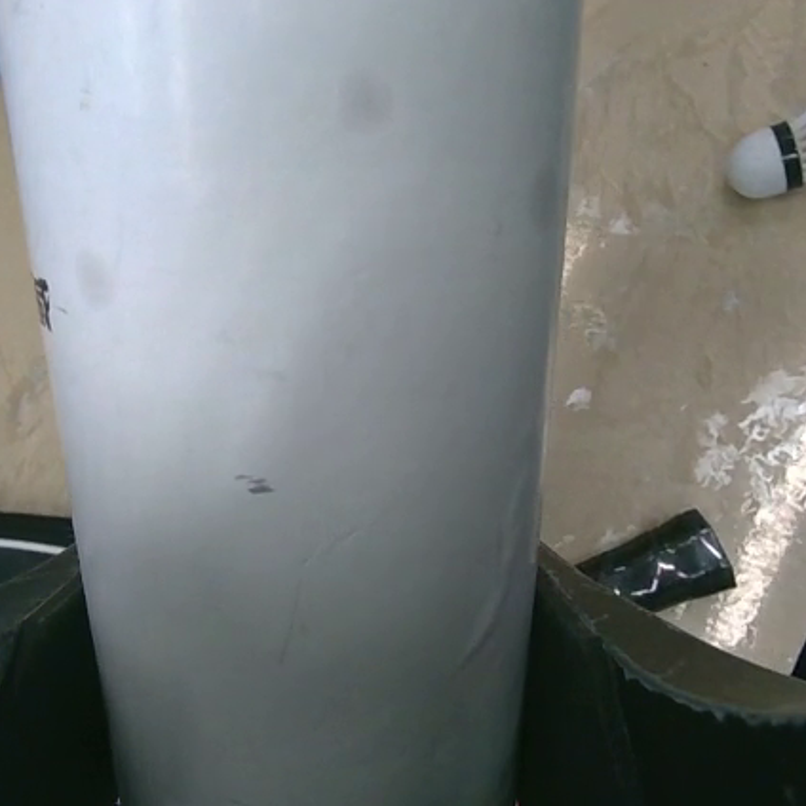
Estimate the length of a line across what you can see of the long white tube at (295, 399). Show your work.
Actual size ≈ 5.3 cm
Edges: (56, 399), (542, 399)
Size in pixels = 542 − 56 = 486 px
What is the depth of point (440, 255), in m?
0.067
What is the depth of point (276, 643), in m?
0.077
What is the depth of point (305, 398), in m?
0.068
